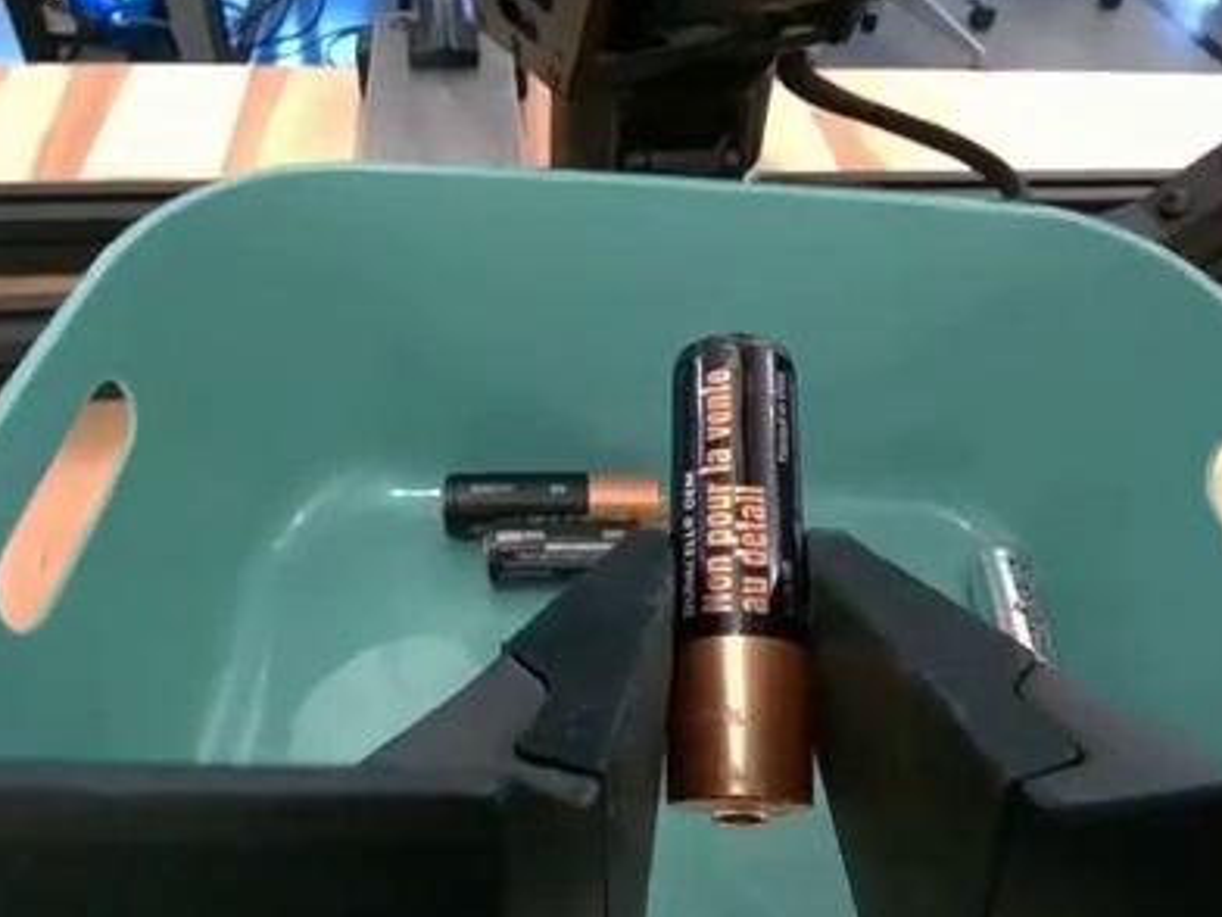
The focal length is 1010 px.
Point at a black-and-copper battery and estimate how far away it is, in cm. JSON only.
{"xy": [743, 740], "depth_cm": 8.7}
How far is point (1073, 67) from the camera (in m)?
2.323
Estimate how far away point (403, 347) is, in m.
0.217
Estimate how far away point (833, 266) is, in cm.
21.0
